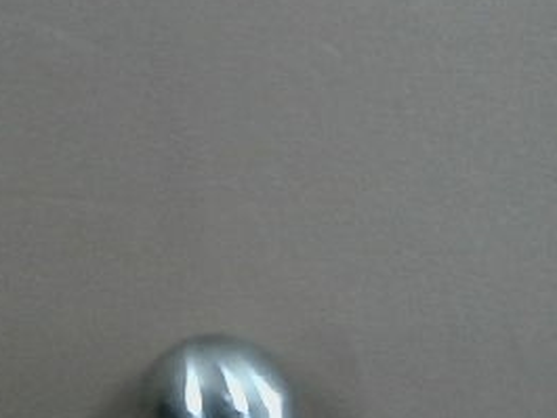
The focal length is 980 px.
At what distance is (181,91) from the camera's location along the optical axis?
161mm

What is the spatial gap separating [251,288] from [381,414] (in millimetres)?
30

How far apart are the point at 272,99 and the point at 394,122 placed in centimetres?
2.1

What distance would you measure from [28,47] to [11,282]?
0.129 ft

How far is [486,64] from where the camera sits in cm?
16.7

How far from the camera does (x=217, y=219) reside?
0.163 meters

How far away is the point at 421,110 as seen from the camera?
6.54 inches

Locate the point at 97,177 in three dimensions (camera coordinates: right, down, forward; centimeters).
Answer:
(-3.0, -0.5, 16.0)

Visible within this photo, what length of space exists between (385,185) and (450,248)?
0.59 inches

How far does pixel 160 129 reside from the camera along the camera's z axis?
161mm

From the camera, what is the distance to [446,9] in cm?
16.6

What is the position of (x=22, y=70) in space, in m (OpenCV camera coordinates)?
(-0.043, -0.023, 0.158)

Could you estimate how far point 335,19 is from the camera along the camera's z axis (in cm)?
16.4

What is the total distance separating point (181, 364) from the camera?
0.500 feet

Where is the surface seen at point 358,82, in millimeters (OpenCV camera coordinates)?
(13, -21, 165)

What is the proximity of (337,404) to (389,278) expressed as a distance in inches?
0.88

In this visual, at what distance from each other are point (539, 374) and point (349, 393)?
0.103ft

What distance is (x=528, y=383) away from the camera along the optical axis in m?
0.170
